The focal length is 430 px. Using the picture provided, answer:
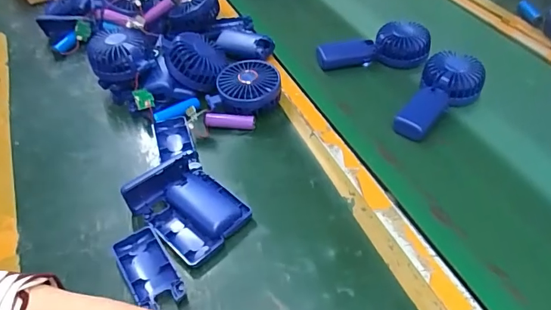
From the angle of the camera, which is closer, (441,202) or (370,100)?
(441,202)

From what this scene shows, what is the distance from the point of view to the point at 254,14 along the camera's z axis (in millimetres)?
981

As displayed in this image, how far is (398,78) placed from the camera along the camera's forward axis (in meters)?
0.664

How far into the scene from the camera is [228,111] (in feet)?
1.912

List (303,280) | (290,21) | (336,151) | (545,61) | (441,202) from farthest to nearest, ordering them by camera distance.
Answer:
(290,21), (545,61), (336,151), (441,202), (303,280)

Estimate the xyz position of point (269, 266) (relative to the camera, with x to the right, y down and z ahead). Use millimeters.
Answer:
(-6, 114, 436)

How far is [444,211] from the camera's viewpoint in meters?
0.473

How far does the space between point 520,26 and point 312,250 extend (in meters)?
0.636

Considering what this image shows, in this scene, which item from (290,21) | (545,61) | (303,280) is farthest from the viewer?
(290,21)

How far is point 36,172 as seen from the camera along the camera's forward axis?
21.88 inches

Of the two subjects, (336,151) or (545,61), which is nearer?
(336,151)

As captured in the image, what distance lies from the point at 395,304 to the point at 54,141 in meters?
0.480

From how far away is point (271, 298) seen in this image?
0.411 metres

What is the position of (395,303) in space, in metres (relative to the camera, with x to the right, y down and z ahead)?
(0.113, 0.140, 0.397)

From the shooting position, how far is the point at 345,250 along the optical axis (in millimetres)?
442

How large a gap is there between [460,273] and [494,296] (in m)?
0.038

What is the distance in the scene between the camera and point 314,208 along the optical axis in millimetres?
481

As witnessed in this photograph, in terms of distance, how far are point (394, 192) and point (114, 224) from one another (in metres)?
0.323

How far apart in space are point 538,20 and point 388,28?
12.50 inches

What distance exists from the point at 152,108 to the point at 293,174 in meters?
0.218

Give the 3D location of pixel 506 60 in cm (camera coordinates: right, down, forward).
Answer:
(38.8, -15.9, 70.5)

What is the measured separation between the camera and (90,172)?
0.547m

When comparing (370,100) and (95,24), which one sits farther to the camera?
(95,24)
